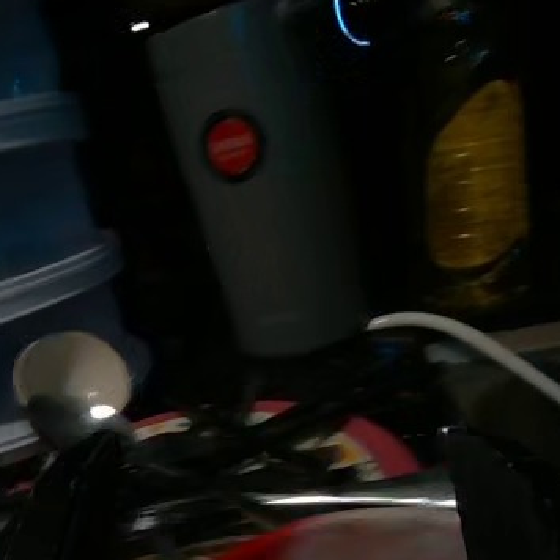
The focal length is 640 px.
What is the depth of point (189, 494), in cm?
28.3
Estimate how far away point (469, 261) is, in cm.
50.9
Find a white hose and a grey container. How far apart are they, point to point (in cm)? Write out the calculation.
White hose: pixel (461, 332), depth ≈ 46.7 cm
Grey container: pixel (276, 217), depth ≈ 44.4 cm
Difference across the image ≈ 15.8 cm
Depth difference = 46.7 - 44.4 = 2.3 cm
Distance = sqrt(difference across the image^2 + depth difference^2) = sqrt(15.8^2 + 2.3^2) = 16.0 cm
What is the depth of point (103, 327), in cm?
51.4
